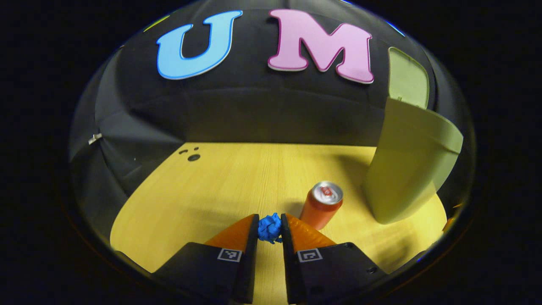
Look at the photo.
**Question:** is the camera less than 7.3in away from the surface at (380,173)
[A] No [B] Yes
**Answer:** A

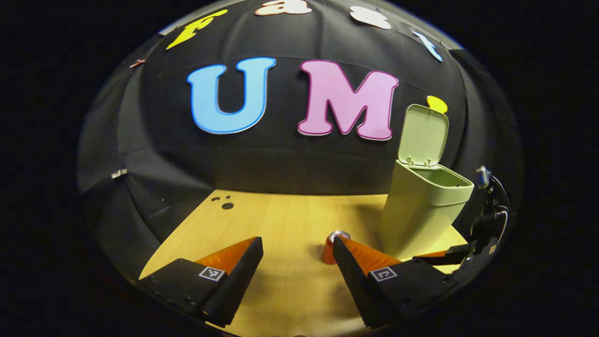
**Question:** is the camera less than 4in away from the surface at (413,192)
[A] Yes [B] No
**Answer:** B

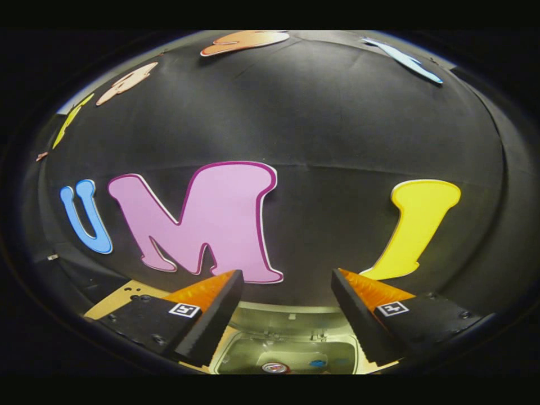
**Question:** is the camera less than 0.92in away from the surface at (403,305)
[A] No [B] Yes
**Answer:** A

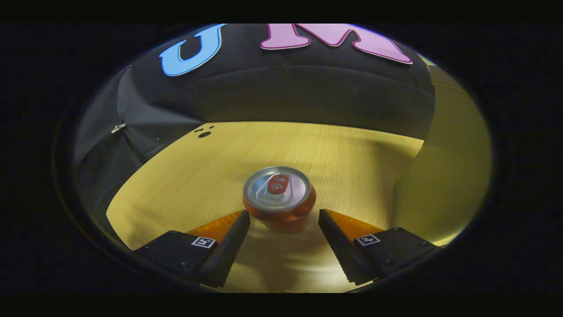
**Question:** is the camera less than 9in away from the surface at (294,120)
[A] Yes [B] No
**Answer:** B

